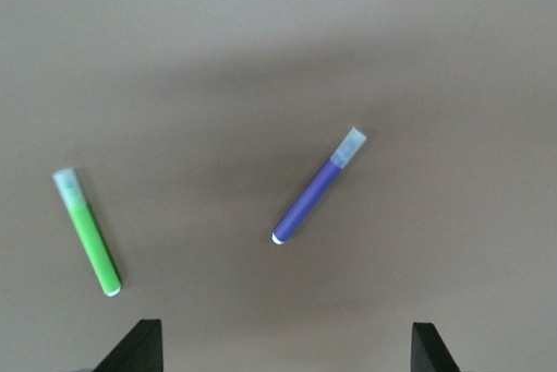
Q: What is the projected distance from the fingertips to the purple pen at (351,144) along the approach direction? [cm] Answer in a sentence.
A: Moving straight along its axis, the tool tip reaches the level of the purple pen at (351,144) after 21.6 cm.
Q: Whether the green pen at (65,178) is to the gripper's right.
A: no
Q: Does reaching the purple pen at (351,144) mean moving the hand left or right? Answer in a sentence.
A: The lateral correction needed for the purple pen at (351,144) is to the right.
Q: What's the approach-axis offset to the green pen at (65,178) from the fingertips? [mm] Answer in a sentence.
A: The approach-axis offset between the TCP and the green pen at (65,178) is 207 mm.
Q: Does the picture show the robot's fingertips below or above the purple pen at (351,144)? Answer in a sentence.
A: The robot's fingertips appear below the purple pen at (351,144) in the picture.
